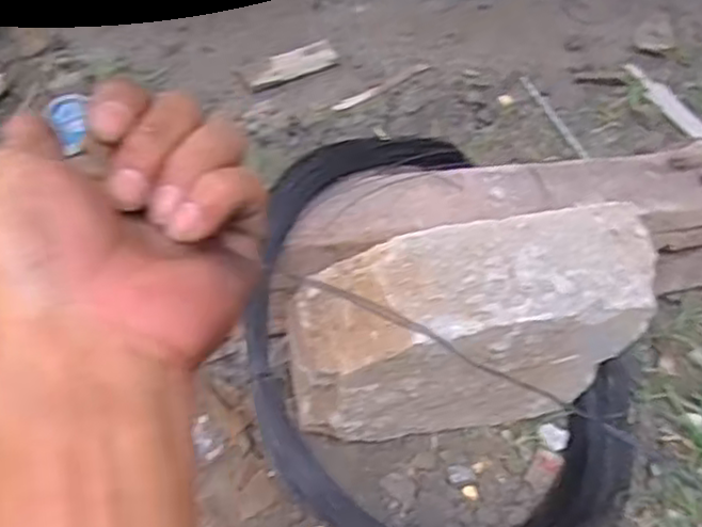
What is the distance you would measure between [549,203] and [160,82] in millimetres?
613

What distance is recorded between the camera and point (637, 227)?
1.959 feet

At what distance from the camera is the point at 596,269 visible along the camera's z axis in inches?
22.53

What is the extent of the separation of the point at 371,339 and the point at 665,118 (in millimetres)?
644

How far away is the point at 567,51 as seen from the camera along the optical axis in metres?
1.080

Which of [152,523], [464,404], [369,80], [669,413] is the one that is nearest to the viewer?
[152,523]

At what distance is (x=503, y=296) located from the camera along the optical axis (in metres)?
0.555

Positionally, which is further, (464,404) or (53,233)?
(464,404)

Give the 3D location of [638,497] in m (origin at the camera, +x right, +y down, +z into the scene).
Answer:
(0.258, 0.210, 0.663)

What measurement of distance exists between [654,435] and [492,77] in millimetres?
542

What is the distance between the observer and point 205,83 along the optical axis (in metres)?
1.060

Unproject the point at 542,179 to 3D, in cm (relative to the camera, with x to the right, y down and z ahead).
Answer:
(18.0, -7.9, 69.4)

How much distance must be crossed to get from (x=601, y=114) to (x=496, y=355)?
55.1 cm

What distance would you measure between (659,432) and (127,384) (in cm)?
62.5

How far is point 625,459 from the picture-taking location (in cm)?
68.5

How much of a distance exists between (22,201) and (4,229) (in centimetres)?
1.1

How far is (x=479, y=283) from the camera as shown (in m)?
0.559

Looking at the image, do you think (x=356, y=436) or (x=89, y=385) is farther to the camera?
(x=356, y=436)

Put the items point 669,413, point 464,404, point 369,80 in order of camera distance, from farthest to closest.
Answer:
point 369,80 → point 669,413 → point 464,404

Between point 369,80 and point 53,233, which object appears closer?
point 53,233

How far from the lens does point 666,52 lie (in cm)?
108.2

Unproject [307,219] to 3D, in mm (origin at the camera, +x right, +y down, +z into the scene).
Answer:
(-38, -39, 651)

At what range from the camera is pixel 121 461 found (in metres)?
0.202
